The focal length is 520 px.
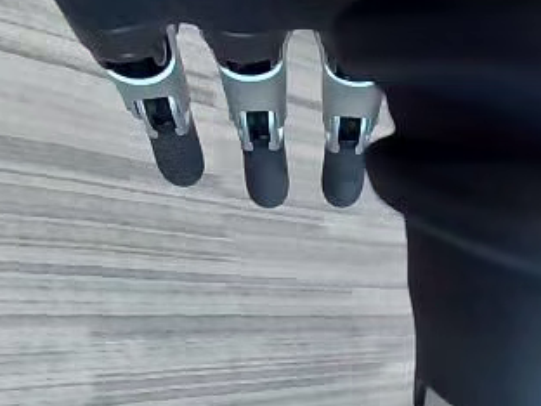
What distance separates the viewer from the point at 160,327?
0.564 metres

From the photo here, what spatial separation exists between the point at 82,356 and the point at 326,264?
0.308 metres

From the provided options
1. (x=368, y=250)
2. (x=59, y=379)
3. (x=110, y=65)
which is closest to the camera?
(x=110, y=65)

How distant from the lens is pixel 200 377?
568 millimetres

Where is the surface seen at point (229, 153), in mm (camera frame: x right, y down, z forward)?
(-47, -58, 669)

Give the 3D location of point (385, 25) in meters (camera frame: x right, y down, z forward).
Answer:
(0.014, -0.021, 0.063)

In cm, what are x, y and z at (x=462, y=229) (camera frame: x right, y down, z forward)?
(2.3, 0.3, 6.0)

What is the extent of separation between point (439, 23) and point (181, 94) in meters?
0.107

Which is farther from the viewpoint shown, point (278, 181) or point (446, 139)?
point (278, 181)

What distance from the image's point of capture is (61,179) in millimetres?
564

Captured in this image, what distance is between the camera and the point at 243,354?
599 millimetres

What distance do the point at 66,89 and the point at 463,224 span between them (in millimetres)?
589

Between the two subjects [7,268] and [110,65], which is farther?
[7,268]

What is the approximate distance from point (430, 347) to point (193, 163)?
127mm

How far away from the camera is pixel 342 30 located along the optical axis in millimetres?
71

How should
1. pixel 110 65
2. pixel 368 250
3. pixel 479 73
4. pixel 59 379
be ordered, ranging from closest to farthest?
1. pixel 479 73
2. pixel 110 65
3. pixel 59 379
4. pixel 368 250

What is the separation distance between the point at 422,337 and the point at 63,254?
20.24 inches

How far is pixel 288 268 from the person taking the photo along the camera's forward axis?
0.662 m

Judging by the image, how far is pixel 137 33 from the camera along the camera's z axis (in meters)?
0.106

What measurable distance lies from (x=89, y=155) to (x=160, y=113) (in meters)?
0.451

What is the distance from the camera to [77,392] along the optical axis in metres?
0.510

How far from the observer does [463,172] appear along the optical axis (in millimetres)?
60

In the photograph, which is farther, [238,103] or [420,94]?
[238,103]
